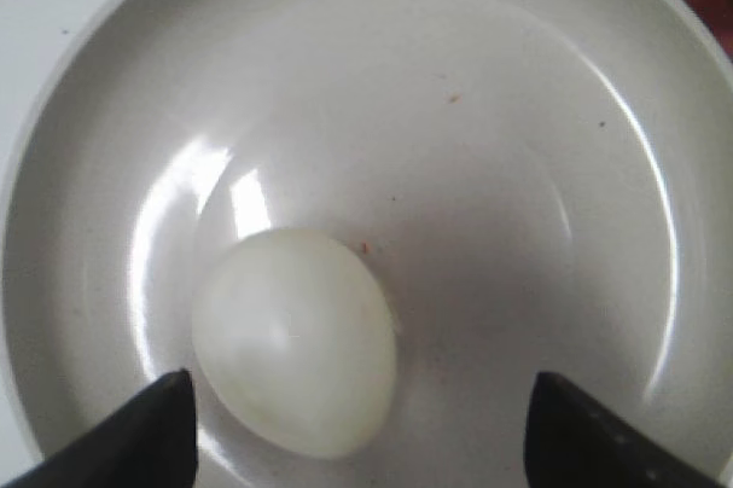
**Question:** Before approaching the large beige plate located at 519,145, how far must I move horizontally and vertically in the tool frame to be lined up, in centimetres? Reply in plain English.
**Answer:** The alignment correction needed for the large beige plate located at 519,145 in the tool frame is 4.9 centimetres to the right and 4.2 centimetres up.

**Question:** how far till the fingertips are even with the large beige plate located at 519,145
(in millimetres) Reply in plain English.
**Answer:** The forward offset of the large beige plate located at 519,145 from the gripper's fingertips along the approach axis is 81 millimetres.

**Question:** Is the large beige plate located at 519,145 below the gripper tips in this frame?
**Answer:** No.

